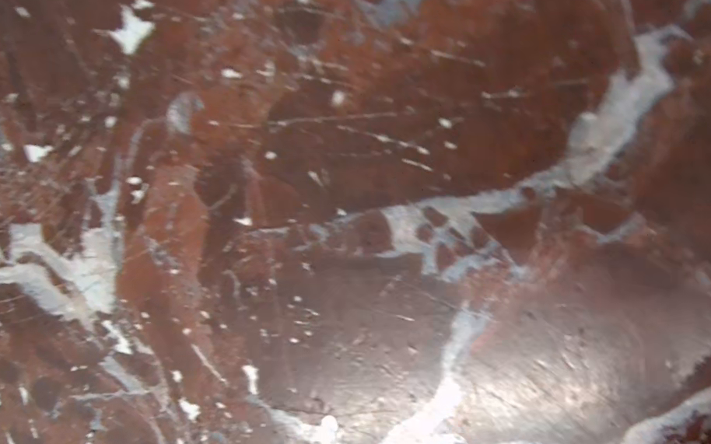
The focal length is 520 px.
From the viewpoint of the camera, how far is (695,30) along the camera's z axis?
11.8 centimetres

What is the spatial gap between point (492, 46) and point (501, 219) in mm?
41

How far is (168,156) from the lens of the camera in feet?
0.580

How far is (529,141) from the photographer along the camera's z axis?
137mm

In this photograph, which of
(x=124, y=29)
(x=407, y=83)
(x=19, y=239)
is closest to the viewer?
(x=407, y=83)

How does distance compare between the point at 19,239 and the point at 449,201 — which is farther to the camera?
the point at 19,239

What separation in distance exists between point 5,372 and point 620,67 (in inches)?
9.02

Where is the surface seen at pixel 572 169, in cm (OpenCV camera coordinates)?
(5.8, -1.3, 13.4)

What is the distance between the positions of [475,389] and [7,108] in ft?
0.532

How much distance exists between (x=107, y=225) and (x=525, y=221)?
0.131 meters

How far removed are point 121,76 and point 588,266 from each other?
0.142 meters

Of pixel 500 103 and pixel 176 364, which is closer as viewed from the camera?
pixel 500 103

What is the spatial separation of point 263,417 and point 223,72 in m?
0.102

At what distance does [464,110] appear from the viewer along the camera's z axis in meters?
0.142

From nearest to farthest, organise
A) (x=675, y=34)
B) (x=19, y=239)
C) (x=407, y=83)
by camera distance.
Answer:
1. (x=675, y=34)
2. (x=407, y=83)
3. (x=19, y=239)

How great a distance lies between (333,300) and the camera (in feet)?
0.547

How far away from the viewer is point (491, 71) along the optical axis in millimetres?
137

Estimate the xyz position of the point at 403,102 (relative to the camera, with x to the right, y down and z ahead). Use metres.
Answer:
(0.014, -0.029, 0.147)

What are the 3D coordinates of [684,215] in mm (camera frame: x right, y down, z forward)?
(86, -3, 125)

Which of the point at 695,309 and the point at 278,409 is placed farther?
the point at 278,409

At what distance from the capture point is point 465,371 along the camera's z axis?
0.509 ft

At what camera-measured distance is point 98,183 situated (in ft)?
0.615

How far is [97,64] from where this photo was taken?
0.179m
